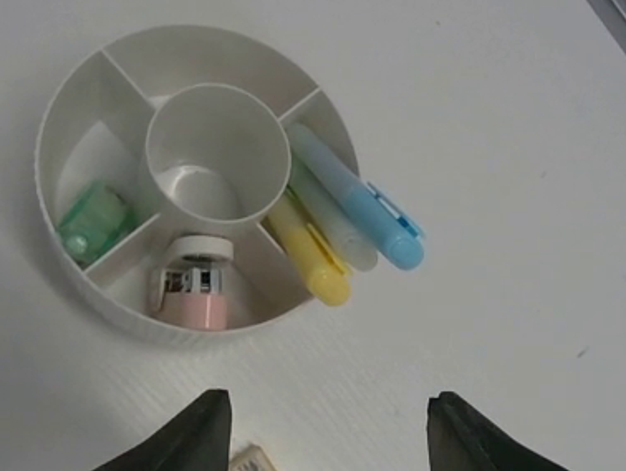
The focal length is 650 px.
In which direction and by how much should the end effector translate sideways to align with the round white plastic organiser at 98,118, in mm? 121 to the left
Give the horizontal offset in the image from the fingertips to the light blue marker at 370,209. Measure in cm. 1.7 to the right
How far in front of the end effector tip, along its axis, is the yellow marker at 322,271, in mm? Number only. 113
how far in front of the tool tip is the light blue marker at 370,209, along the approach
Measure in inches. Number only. 5.3
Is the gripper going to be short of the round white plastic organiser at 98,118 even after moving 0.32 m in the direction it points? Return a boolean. false
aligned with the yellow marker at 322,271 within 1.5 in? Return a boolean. false
